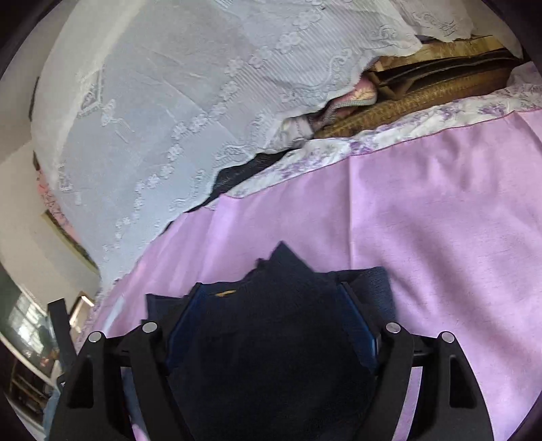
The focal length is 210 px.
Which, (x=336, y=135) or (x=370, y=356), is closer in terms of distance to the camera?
(x=370, y=356)

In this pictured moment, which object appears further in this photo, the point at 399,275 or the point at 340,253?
the point at 340,253

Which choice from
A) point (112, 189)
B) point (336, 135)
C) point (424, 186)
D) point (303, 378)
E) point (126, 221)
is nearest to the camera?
point (303, 378)

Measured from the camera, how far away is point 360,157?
0.22 m

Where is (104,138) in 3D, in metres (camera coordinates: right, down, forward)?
(-0.544, -0.301, 0.462)

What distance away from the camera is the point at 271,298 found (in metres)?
0.18

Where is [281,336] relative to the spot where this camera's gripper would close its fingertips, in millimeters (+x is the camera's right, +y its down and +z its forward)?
(6, 44, 19)

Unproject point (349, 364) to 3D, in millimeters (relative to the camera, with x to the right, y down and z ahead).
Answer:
(48, 83, 106)

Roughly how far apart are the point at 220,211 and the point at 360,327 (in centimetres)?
31.0

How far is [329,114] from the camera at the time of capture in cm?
36.6

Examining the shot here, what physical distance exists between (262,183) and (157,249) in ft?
1.25

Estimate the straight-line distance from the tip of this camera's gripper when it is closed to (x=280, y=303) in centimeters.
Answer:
4.9

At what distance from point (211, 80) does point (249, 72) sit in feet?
0.30

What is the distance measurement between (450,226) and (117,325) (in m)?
0.66

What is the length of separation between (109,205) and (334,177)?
0.80 m

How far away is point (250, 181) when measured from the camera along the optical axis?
1.347ft

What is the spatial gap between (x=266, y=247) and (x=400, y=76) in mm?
409

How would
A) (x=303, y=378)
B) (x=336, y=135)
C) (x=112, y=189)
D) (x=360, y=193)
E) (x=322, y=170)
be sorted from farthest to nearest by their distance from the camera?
1. (x=112, y=189)
2. (x=336, y=135)
3. (x=322, y=170)
4. (x=360, y=193)
5. (x=303, y=378)

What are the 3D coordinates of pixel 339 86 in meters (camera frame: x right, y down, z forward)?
(0.125, -0.267, 0.305)

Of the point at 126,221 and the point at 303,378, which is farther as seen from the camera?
the point at 126,221

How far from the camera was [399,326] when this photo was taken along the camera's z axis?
71 millimetres

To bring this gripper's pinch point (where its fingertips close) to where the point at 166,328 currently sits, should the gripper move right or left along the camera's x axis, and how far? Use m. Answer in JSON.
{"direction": "left", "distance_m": 0.046}

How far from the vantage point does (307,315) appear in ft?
0.48

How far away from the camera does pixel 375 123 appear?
31.6 cm

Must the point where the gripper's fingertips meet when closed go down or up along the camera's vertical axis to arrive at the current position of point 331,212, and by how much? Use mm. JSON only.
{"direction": "up", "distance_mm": 56}

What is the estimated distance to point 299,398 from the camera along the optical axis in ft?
0.34

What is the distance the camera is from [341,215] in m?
0.21
